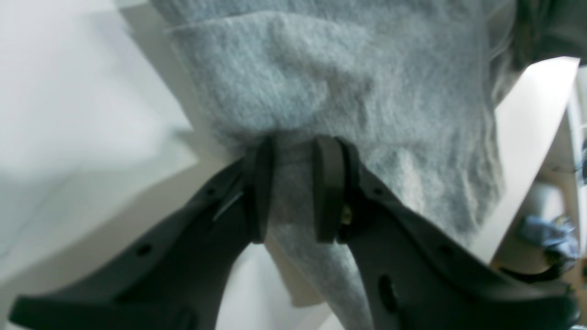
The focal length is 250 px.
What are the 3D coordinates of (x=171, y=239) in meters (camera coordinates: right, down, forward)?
(-0.031, 0.017, 0.060)

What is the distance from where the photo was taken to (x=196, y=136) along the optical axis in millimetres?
107

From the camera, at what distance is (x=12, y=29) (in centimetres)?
7.8

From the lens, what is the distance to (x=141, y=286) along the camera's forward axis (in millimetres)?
49

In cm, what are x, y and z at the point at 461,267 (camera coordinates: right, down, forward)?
(3.6, 2.2, 5.4)

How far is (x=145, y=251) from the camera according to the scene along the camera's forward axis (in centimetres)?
5.9

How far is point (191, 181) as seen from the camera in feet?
0.357

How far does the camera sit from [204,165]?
0.109 m

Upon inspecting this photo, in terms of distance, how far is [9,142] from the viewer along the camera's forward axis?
8.1cm

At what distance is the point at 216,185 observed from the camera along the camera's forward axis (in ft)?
0.272

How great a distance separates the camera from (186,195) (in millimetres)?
108
